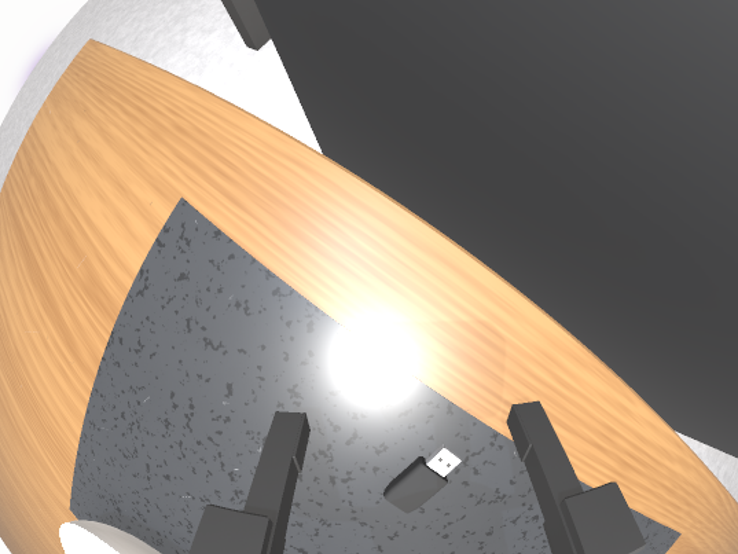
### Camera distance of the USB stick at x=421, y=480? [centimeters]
~12.1 cm

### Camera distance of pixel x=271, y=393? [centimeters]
~13.8 cm

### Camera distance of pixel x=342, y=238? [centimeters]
~14.1 cm

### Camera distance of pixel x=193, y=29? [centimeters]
~113.1 cm

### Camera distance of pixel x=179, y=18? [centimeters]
~115.4 cm

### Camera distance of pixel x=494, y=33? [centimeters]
~22.0 cm

